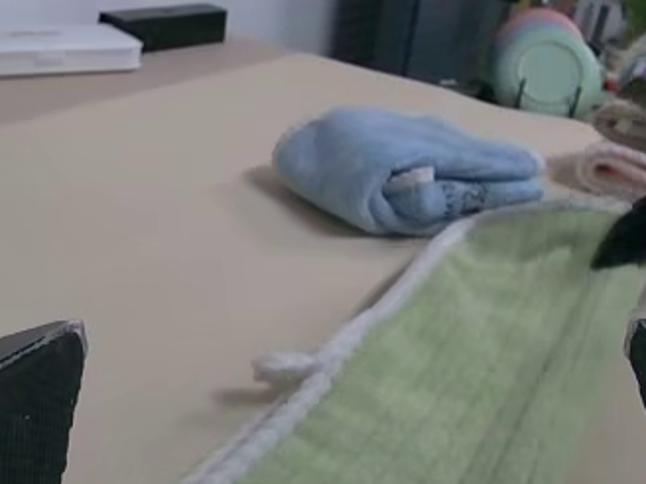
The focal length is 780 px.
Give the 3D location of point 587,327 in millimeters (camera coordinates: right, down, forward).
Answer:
(134, 44, 396)

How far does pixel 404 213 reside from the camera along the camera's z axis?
470 mm

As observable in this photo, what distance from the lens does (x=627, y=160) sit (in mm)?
601

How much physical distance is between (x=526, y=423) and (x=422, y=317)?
3.01 inches

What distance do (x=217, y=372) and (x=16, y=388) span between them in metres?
0.242

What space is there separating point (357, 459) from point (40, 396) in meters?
0.199

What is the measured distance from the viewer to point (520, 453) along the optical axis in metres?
0.296

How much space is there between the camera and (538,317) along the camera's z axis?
1.298 feet

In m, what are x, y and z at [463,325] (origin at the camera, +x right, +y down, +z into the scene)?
(0.067, 0.040, 0.373)

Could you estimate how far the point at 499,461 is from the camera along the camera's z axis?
0.288m

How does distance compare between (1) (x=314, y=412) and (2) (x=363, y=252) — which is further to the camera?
(2) (x=363, y=252)

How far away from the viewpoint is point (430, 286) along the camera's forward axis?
15.70 inches

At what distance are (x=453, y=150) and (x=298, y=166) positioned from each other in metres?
0.102

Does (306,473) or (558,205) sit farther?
(558,205)

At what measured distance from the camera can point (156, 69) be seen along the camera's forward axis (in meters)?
0.780

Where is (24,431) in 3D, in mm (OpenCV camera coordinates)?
(-32, 20, 79)

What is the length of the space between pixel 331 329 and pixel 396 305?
3.5 cm

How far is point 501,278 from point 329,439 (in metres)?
0.185

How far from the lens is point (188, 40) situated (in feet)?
2.861

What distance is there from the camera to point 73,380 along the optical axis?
0.096 meters
